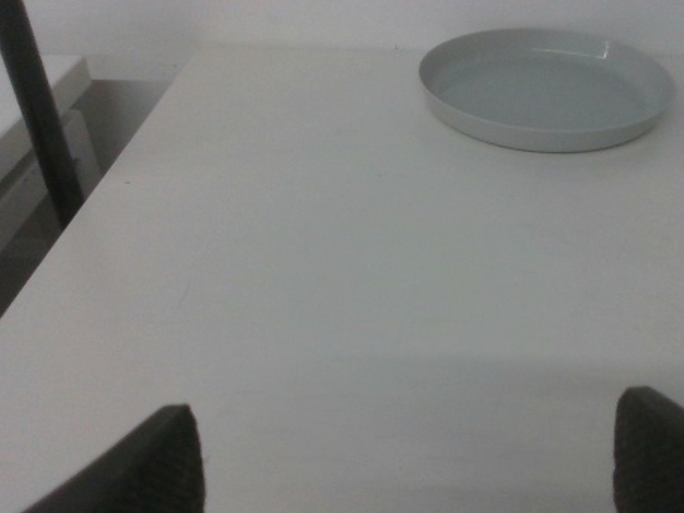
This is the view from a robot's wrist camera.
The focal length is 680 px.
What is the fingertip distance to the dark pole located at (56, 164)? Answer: 353 millimetres
